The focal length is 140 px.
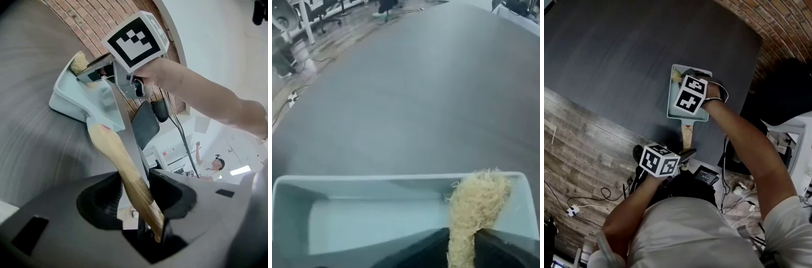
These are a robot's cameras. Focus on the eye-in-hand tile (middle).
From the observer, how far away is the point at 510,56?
9.86 inches

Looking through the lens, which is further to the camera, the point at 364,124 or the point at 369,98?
the point at 369,98

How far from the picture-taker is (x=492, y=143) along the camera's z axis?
136 millimetres

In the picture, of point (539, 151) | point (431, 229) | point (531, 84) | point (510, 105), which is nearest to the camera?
point (431, 229)

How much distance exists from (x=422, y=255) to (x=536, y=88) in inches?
12.77

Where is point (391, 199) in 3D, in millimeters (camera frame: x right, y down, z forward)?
(-15, 54, 114)

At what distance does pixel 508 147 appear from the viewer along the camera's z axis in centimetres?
13.1

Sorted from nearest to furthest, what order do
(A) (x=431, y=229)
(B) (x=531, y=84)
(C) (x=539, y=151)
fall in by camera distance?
(A) (x=431, y=229) → (C) (x=539, y=151) → (B) (x=531, y=84)

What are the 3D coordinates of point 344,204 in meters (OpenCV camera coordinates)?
(-0.058, 0.058, 0.118)

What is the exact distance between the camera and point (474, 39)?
28.2 cm

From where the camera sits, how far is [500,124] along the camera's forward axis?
149mm

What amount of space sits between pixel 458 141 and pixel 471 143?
0.015 m

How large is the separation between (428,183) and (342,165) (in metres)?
0.091

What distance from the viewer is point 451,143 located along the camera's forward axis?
140 mm

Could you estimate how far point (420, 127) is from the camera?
153mm

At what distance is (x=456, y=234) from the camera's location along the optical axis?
0.081m

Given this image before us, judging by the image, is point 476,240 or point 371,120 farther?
point 371,120

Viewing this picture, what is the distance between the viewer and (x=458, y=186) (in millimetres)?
98

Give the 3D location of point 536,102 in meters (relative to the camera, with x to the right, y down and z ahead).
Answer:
(0.215, -0.068, 0.171)

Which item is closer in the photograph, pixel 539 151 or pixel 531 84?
pixel 539 151

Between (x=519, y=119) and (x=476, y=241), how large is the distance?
0.171m

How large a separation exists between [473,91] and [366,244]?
0.704 ft

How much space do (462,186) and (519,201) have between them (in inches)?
1.96
